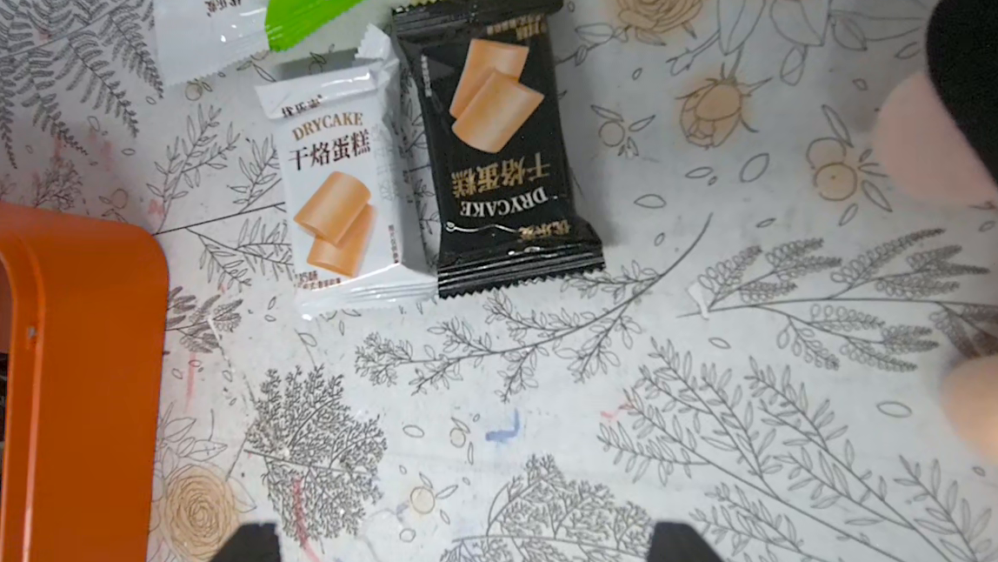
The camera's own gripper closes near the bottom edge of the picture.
<question>What move do the gripper fingers need, in their own frame, to reach the laid-out cookies? Answer in a sentence.</question>
<answer>The laid-out cookies are 39 mm to the left, 15 mm up and 120 mm forward.</answer>
